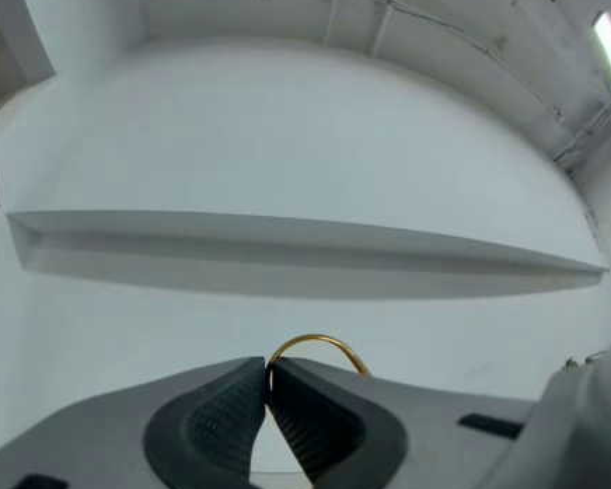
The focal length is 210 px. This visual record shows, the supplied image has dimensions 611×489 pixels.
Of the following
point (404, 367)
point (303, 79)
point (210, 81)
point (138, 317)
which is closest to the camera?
point (138, 317)

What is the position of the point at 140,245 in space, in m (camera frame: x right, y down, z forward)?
(-0.480, 0.002, 0.505)

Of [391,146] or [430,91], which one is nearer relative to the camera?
[391,146]

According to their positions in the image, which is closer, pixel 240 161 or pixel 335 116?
pixel 240 161

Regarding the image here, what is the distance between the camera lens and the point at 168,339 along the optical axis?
427 millimetres

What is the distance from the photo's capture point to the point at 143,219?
0.426 metres

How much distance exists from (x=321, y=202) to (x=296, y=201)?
0.062 meters

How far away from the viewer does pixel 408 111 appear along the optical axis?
91.7cm

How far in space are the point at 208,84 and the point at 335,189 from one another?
0.708m

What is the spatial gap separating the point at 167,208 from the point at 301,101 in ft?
2.110

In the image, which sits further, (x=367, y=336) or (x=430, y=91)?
(x=430, y=91)

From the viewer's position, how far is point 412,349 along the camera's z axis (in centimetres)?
57.1

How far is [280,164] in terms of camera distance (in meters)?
0.544

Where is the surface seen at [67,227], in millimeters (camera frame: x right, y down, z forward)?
(-722, -59, 404)

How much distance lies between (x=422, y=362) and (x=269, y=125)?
861mm

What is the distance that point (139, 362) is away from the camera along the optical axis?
0.381 meters

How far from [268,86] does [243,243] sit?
0.677 meters

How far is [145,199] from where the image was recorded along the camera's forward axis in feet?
1.332

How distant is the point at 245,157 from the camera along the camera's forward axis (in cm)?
53.0

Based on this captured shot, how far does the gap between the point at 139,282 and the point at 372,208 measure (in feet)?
2.160

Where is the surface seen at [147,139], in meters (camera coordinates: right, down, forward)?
(-0.465, -0.331, 0.493)

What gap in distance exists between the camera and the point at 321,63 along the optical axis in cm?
100.0

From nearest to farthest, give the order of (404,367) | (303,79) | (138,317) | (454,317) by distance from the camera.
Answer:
(138,317) → (404,367) → (454,317) → (303,79)
